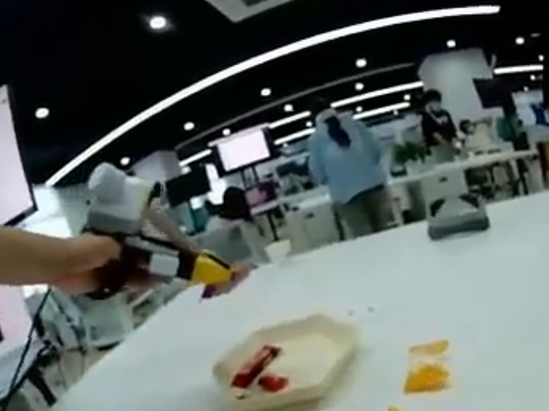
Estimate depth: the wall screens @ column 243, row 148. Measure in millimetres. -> 3115 millimetres.
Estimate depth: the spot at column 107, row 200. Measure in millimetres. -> 344 millimetres.
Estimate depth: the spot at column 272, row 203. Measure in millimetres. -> 3126 millimetres.
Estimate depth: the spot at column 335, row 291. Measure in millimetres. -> 685 millimetres.
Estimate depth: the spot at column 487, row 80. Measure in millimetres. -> 3014 millimetres.
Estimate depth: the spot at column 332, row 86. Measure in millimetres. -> 5235 millimetres.
